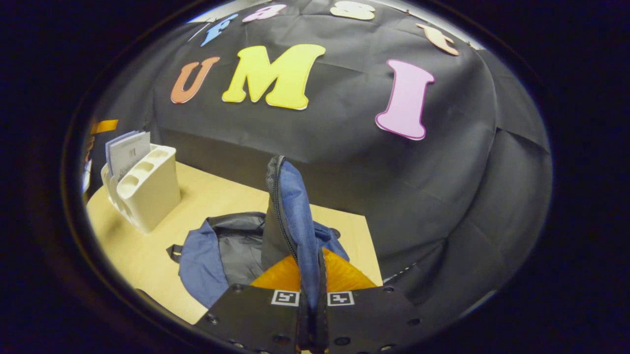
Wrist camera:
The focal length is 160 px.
What depth would a depth sensor at the camera report for the schoolbag @ x=231, y=248?
The distance between the lens and the schoolbag @ x=231, y=248 is 32 cm.
What depth would a depth sensor at the camera report for the spot at pixel x=322, y=117?
The distance between the lens and the spot at pixel x=322, y=117 is 43 cm.
What depth would a depth sensor at the camera report for the table @ x=216, y=196?
The distance between the lens and the table @ x=216, y=196 is 51 cm.
